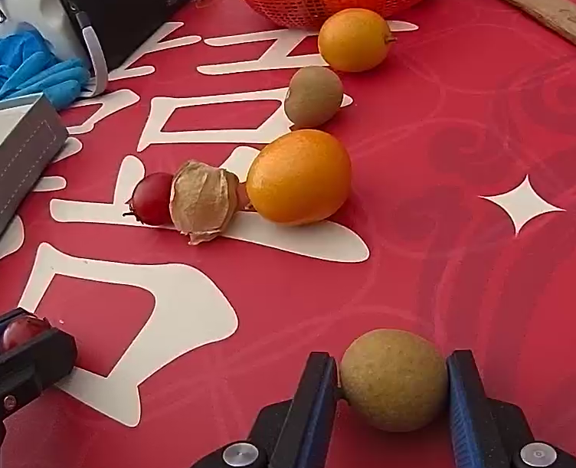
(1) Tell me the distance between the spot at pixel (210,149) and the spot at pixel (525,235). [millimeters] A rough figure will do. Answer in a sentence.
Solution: It's about 149 millimeters.
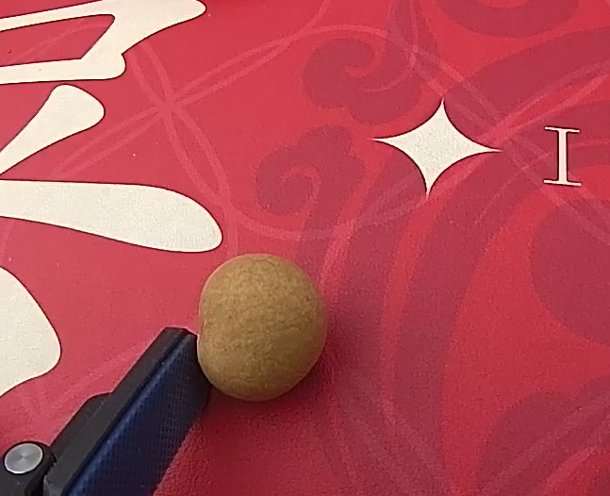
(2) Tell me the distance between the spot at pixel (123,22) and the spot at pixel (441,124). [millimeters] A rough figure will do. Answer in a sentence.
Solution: It's about 124 millimeters.
